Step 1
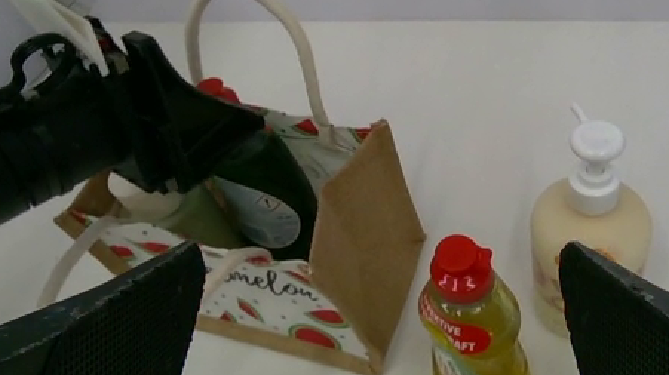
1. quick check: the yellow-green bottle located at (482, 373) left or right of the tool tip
right
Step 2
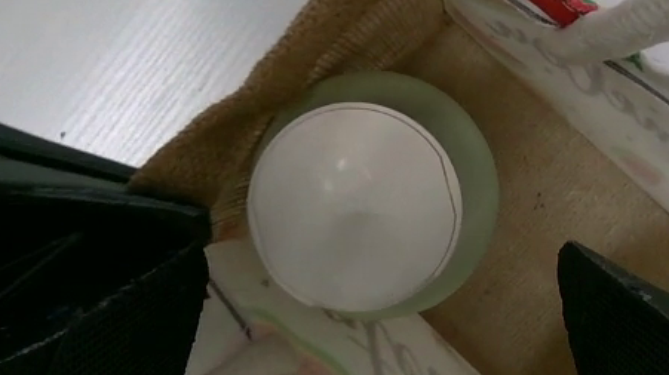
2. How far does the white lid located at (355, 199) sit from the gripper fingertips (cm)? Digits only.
2.9
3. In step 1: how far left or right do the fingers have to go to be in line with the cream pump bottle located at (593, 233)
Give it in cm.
12.8 to the right
